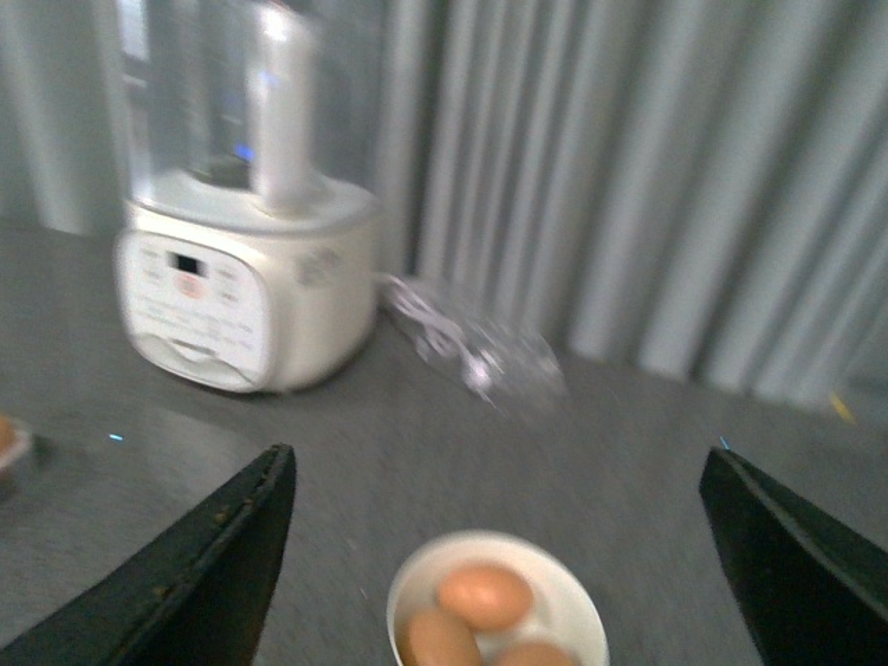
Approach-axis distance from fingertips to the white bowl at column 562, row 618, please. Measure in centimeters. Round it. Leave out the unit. 13
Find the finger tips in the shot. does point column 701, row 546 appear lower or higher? lower
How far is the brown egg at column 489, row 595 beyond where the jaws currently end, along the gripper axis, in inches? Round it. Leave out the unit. 5
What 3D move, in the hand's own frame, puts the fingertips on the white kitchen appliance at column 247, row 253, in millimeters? left: 168, then down: 92, then forward: 342
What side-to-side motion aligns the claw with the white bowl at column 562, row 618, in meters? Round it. right: 0.06
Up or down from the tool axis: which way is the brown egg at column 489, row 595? down
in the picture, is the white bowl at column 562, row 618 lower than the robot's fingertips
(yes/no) yes
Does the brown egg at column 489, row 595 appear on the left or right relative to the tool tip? right
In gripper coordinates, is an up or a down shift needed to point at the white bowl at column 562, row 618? down
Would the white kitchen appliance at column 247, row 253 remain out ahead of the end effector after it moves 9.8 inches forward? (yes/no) yes
